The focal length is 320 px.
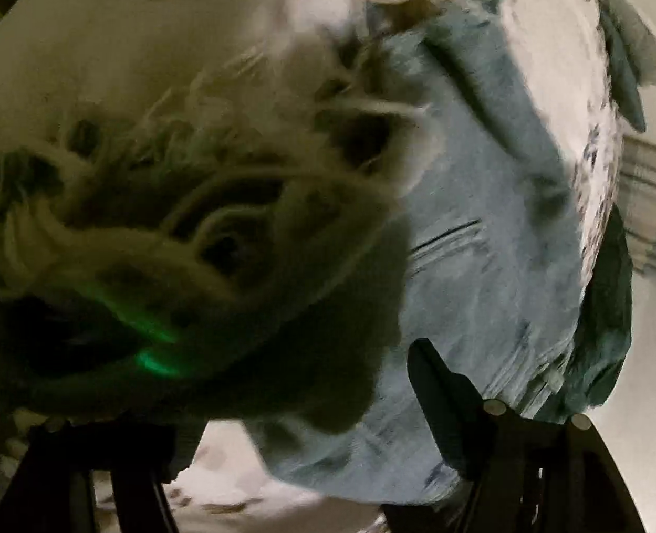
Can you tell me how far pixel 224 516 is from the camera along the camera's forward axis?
17.5 cm

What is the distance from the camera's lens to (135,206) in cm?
8.8

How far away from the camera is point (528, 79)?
0.226m

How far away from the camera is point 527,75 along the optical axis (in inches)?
8.82

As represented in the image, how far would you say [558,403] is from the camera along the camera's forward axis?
123.4cm
